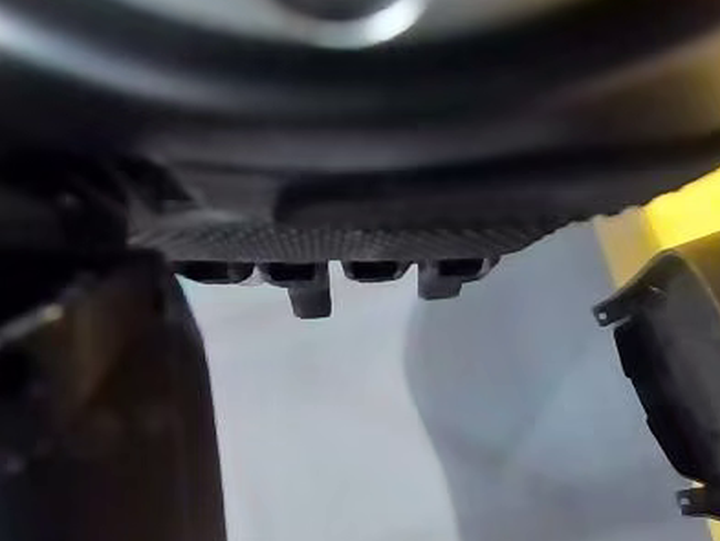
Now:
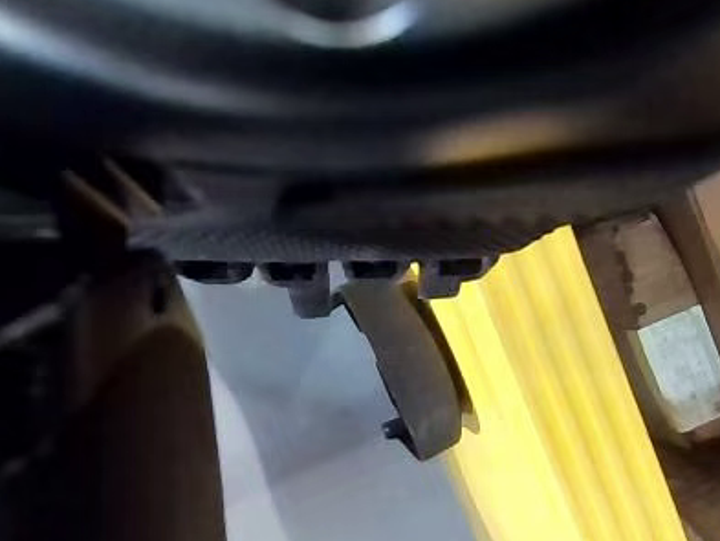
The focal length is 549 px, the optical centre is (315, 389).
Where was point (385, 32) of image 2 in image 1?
moved
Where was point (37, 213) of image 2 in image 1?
on the gripper
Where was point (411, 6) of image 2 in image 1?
moved
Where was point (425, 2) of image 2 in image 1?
moved
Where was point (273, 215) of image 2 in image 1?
on the gripper
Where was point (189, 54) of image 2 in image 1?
on the gripper
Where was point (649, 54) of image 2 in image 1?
on the gripper
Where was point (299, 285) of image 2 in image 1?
on the gripper
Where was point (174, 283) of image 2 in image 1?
on the gripper
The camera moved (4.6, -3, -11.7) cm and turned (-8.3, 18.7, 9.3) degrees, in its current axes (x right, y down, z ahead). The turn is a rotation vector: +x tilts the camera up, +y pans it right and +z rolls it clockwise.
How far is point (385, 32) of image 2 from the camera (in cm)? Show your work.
In image 1: it moved, so can't triangulate
Depth by eye ≈ 4.3 cm
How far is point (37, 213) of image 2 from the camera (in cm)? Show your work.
In image 1: it moves with the camera, so can't triangulate
Depth by eye ≈ 4.8 cm
